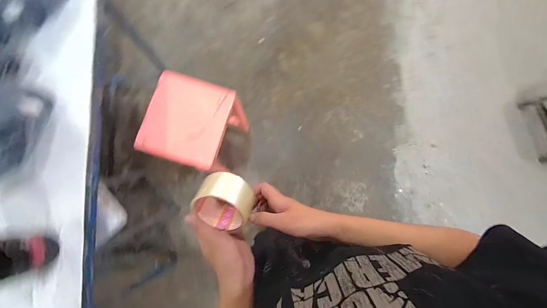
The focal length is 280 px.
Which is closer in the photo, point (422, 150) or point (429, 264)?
point (429, 264)

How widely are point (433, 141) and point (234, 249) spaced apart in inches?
57.30

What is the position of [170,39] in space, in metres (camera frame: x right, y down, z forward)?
(-0.676, -0.749, 1.813)

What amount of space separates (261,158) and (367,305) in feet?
4.317

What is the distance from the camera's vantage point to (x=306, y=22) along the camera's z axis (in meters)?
1.553

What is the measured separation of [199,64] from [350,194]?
1275mm

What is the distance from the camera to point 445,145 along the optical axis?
58.86 inches

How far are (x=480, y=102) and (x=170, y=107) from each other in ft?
5.004

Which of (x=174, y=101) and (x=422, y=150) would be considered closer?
(x=174, y=101)

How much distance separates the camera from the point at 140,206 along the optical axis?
145.1 centimetres

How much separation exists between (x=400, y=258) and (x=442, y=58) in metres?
1.672

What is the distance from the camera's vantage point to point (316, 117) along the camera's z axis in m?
1.566

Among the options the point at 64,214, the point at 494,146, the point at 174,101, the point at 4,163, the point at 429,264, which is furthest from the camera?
the point at 494,146

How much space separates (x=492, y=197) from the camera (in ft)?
4.692

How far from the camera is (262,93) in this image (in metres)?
1.577

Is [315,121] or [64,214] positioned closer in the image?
[64,214]

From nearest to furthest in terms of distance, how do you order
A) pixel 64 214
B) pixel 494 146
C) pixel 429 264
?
pixel 429 264
pixel 64 214
pixel 494 146

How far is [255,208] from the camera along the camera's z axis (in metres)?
0.521

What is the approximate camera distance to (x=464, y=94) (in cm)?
147.0

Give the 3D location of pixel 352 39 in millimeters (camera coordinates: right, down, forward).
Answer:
(472, -685, 1652)

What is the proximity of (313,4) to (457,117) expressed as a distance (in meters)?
0.996

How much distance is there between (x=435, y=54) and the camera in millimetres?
1622

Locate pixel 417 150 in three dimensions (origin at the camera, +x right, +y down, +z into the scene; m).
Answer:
(0.799, -0.017, 1.530)
